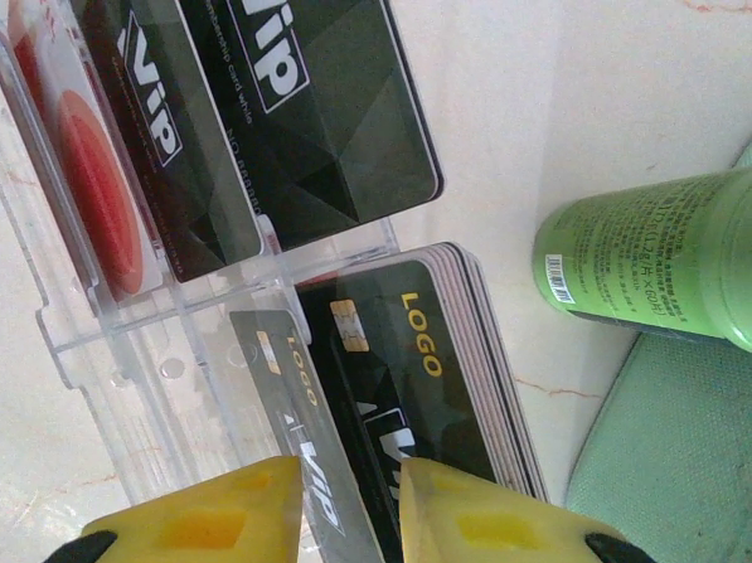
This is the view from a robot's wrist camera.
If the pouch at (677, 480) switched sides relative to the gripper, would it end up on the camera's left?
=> yes
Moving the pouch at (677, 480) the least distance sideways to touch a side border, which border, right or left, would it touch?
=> right
